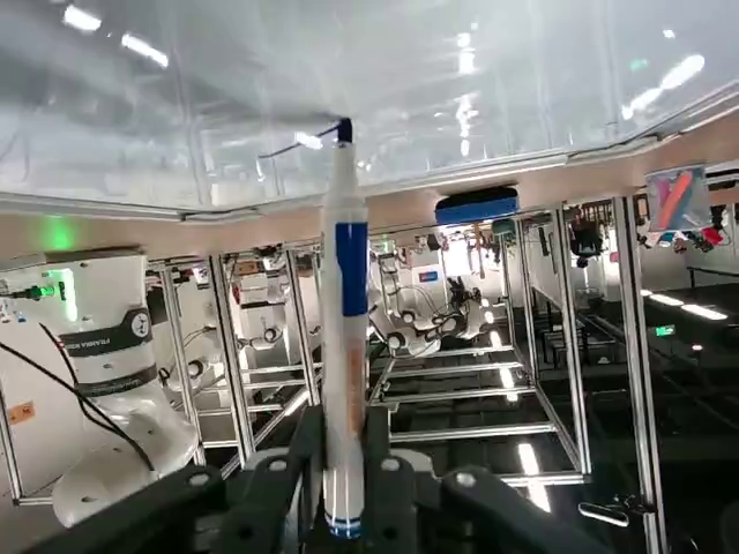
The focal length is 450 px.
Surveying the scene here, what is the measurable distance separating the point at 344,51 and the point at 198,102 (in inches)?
1.74

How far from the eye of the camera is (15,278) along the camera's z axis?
628 mm

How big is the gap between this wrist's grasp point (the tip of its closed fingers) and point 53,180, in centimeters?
14.1

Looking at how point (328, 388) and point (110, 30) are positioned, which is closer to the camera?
point (110, 30)

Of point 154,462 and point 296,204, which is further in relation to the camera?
point 154,462

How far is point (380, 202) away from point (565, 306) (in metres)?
1.538

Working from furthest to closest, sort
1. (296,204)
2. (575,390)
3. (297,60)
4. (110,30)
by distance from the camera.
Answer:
(575,390), (296,204), (297,60), (110,30)

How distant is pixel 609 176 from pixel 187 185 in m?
0.597

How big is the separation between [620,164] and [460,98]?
438mm

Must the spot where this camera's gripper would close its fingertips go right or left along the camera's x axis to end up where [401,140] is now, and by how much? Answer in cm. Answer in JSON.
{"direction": "right", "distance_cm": 2.1}

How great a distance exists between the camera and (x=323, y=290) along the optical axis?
12.9 cm

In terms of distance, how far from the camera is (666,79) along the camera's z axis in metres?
0.155

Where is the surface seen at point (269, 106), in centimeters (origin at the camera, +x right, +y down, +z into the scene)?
(-3.0, -5.1, 13.0)

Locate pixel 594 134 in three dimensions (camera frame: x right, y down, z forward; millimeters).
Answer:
(114, -77, 228)

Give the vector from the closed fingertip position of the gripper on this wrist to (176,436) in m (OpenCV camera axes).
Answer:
(-0.315, 0.203, 0.580)

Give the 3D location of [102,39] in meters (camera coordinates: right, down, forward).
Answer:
(-0.050, -0.046, 0.083)

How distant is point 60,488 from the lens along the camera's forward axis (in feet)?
2.003

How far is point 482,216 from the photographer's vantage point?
609mm

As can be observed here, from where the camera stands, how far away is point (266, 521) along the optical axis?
0.081m

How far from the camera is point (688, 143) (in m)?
0.411

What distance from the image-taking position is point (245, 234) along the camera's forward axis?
2.577 feet

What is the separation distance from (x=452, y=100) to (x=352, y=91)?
37 mm

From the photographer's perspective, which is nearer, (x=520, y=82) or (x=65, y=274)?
(x=520, y=82)

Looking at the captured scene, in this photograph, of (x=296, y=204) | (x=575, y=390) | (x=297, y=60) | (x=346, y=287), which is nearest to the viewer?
(x=297, y=60)

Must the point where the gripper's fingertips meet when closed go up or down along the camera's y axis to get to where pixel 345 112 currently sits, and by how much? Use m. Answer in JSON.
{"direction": "up", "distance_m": 0.106}

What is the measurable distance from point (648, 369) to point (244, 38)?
1.328 m

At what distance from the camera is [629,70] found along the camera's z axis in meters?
0.142
